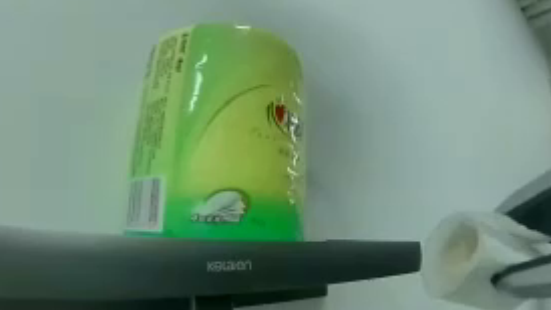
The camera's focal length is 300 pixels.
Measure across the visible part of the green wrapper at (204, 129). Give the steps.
Real size ≈ 8.0 cm
Edge pixels: (137, 127), (301, 134)
Apparent size = √((301 - 137)² + (134 - 127)²) = 164 px
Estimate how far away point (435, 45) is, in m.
0.468
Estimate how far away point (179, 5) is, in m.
0.205
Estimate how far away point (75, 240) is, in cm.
7.9
